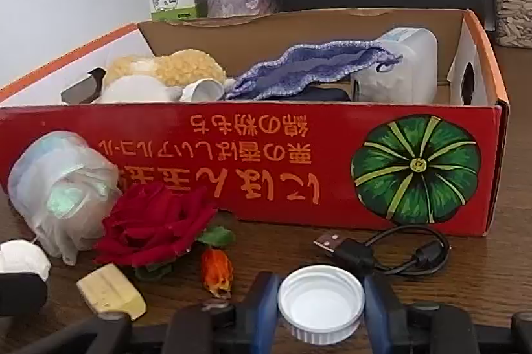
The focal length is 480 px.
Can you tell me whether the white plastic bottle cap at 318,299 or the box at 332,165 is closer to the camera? the white plastic bottle cap
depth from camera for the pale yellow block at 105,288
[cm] 19.6 cm
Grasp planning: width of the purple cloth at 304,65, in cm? 2.2 cm
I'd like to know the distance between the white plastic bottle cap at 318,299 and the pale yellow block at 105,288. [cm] 11.9 cm
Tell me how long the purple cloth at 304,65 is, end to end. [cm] 8.3 cm
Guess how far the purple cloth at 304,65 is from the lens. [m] 0.250 m
